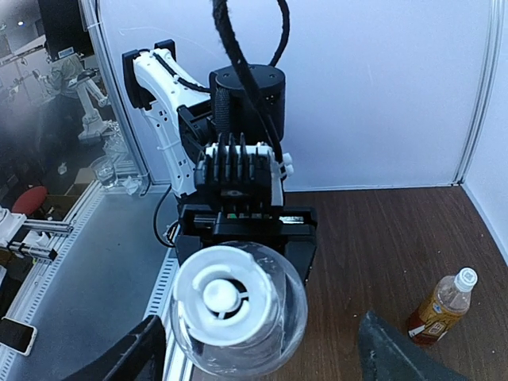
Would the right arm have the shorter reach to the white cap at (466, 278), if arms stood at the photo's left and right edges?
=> Yes
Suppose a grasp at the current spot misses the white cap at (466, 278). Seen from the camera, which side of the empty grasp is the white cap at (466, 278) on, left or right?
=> Right
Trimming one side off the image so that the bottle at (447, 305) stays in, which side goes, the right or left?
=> Left
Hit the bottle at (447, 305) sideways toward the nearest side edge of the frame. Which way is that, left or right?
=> Right
